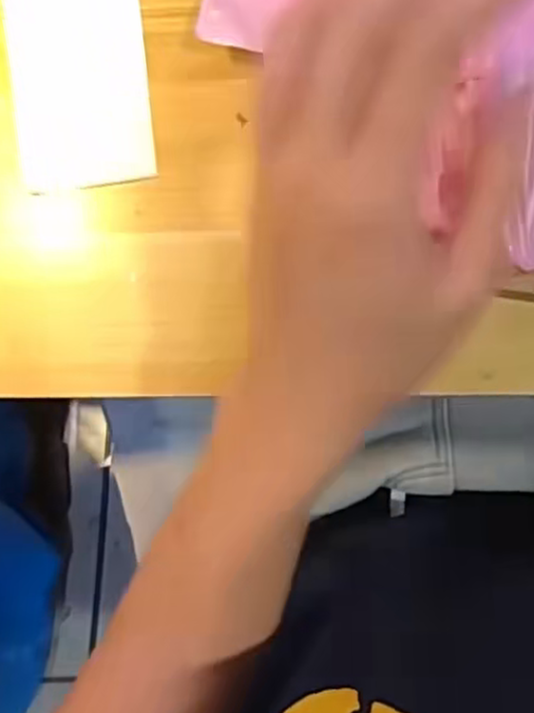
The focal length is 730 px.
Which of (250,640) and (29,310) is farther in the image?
(29,310)

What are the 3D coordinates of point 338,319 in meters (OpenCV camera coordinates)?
(0.023, -0.011, 0.227)

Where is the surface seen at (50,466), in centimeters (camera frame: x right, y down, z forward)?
(-32.6, 16.6, 112.1)

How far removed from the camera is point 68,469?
3.778 ft

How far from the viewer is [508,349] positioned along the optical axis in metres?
0.361

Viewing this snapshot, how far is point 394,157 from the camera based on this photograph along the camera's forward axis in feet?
0.677

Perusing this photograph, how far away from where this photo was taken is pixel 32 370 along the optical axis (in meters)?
0.416

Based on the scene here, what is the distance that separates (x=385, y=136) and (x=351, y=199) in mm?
20

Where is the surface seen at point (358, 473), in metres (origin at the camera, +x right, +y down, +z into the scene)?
(0.061, 0.077, 0.479)

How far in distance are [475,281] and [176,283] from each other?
0.217 meters

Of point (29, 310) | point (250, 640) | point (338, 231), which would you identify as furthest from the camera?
point (29, 310)

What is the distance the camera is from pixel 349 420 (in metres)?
0.243

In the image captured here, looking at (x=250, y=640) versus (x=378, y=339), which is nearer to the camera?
(x=378, y=339)

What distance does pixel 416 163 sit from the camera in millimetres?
207

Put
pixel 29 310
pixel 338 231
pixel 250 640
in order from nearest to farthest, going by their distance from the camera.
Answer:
1. pixel 338 231
2. pixel 250 640
3. pixel 29 310

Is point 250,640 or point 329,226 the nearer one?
point 329,226

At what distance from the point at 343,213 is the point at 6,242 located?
262mm

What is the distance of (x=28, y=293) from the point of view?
0.415m

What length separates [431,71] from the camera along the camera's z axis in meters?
0.199

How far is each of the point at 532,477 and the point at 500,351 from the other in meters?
0.145

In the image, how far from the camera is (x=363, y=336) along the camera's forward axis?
228 millimetres

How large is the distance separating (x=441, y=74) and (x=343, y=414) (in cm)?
10.8
